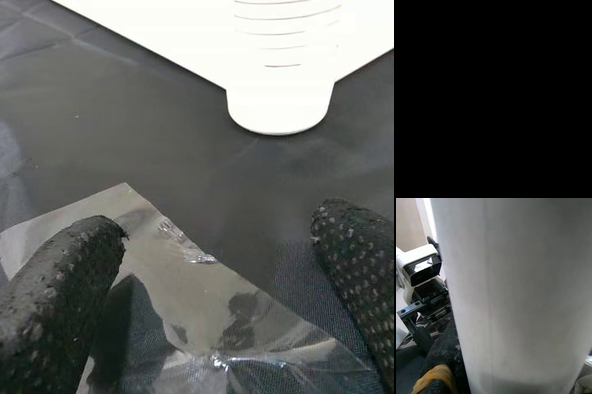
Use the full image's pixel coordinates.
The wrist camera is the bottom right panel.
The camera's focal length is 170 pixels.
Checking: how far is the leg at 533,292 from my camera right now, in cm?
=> Approximately 4.5 cm.
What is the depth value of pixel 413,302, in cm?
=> Depth: 21.5 cm.
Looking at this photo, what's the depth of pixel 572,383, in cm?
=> 6.5 cm.
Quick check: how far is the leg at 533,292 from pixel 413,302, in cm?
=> Straight line: 20.6 cm.
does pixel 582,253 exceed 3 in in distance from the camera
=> nope
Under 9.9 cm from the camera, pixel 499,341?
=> yep
